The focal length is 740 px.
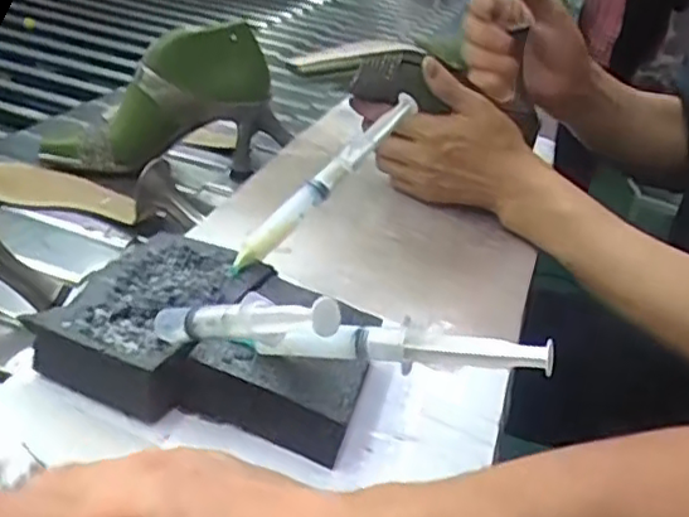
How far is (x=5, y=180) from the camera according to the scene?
26.80 inches

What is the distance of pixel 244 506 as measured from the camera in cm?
24.0

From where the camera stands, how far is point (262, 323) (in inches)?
12.57

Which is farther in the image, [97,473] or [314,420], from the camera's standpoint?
[314,420]

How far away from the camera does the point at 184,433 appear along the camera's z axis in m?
0.373

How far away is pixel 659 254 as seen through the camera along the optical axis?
1.857 feet

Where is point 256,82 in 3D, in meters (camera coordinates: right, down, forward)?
(-0.087, -0.174, 0.731)

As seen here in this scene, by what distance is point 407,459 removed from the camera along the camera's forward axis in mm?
387

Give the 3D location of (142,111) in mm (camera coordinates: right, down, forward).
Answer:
(-196, -143, 717)

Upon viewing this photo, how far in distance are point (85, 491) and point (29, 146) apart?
1.950ft

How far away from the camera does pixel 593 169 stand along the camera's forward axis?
0.842 m

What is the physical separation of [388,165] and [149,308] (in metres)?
0.314

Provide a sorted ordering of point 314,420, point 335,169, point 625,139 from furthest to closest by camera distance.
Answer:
point 625,139, point 335,169, point 314,420

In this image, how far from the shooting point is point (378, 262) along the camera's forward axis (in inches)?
22.19

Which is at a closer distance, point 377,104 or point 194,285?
point 194,285

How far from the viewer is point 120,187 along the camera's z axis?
0.688 metres

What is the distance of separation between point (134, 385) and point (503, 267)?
32.1cm

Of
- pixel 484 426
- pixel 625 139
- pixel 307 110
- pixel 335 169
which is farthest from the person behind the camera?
pixel 307 110

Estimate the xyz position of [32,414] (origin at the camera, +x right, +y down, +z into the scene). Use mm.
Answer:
(-154, 77, 365)

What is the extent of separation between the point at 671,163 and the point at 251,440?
0.680 metres

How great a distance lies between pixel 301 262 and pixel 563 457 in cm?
28.6

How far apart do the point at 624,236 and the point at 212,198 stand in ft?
1.321

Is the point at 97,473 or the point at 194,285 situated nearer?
the point at 97,473
